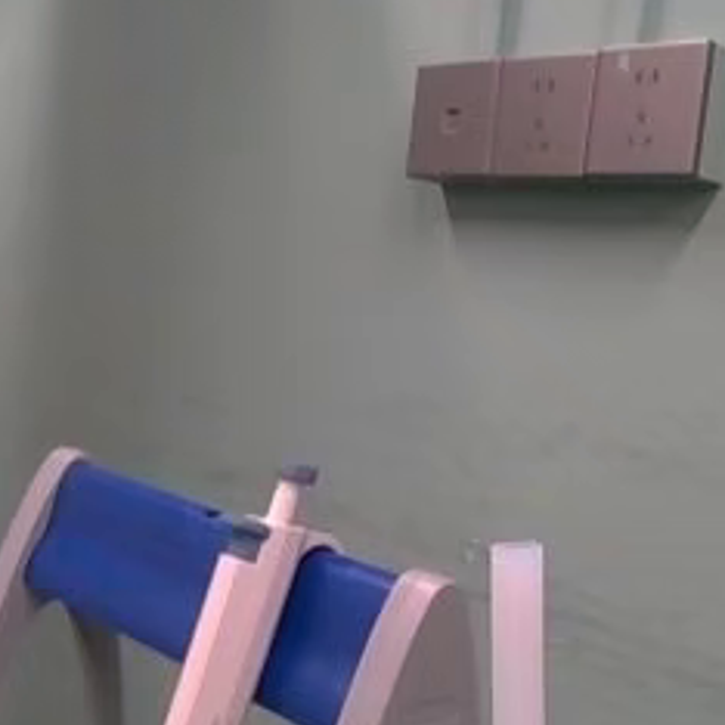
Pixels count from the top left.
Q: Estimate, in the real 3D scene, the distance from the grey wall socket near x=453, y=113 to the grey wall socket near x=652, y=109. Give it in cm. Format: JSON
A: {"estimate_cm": 17.4}
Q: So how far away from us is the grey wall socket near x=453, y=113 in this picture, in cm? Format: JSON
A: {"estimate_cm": 89.9}
